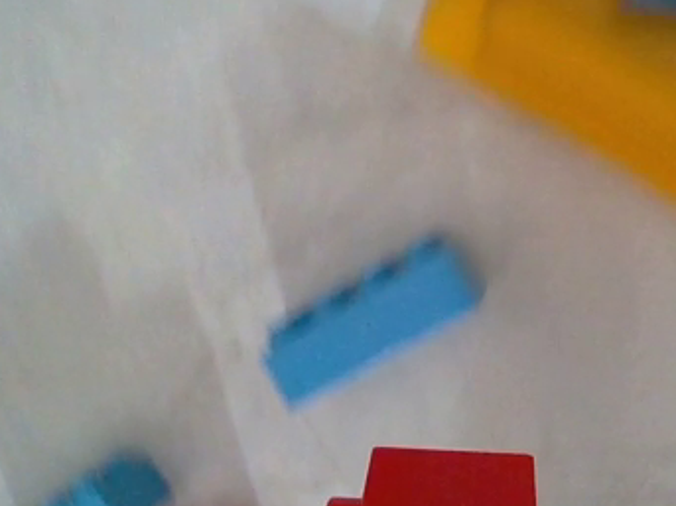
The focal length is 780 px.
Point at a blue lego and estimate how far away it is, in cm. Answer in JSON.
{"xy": [418, 290], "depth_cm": 21.3}
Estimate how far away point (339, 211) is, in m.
0.246
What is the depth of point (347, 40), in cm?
23.6
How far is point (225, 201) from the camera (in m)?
0.252
